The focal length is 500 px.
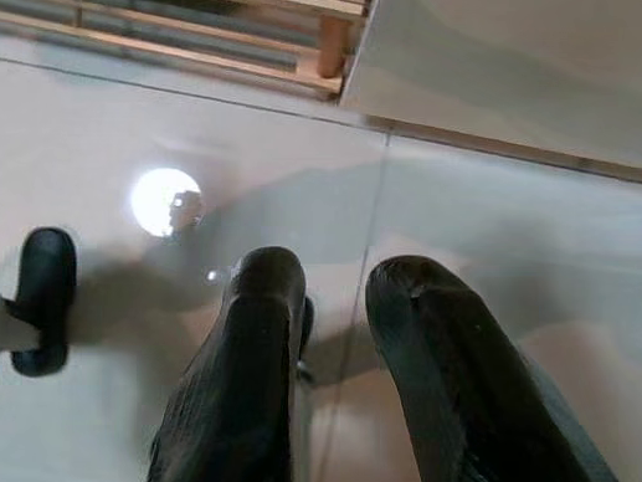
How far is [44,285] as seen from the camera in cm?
61.0

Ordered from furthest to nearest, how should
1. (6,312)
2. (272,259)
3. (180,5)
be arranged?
(180,5), (6,312), (272,259)

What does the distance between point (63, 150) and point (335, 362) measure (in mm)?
445

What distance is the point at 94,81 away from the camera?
63.5 centimetres

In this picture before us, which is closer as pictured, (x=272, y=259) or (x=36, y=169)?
(x=272, y=259)

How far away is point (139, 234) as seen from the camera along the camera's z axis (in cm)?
64.5

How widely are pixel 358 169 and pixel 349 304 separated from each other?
0.175m

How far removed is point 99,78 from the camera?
0.635 m

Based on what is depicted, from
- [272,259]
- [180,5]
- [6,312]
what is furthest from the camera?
[180,5]

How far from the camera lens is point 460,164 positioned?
654 mm

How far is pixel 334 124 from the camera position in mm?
648

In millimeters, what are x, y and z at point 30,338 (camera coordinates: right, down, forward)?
(-343, 115, 579)

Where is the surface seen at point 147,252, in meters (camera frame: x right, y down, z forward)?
(-0.226, 0.015, 0.646)

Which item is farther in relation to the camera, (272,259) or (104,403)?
(104,403)

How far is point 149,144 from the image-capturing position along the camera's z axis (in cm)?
64.2

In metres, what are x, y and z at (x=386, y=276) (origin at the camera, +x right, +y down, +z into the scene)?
(0.012, 0.007, 0.094)

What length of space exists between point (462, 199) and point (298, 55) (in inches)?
10.84

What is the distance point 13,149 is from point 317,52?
16.30 inches

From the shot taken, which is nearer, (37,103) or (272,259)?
(272,259)

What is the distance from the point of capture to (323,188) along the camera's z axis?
65.0cm

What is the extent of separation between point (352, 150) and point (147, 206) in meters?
0.275

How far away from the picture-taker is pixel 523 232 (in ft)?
2.162

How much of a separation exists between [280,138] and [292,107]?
43 mm
